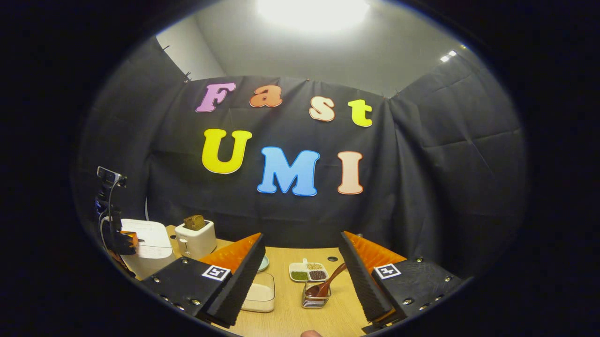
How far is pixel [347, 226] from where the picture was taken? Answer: About 847 mm.
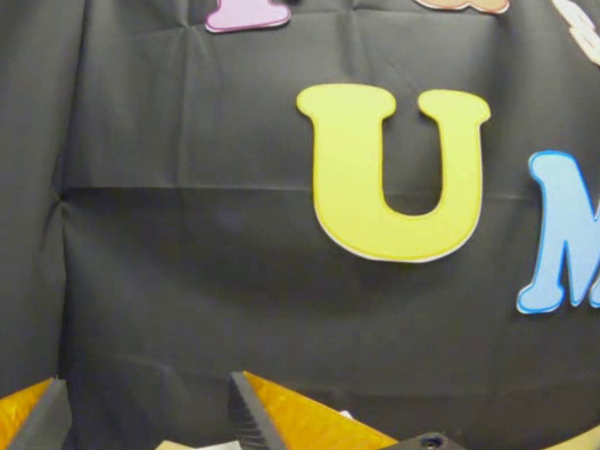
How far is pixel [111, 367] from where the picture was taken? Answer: About 681 mm.
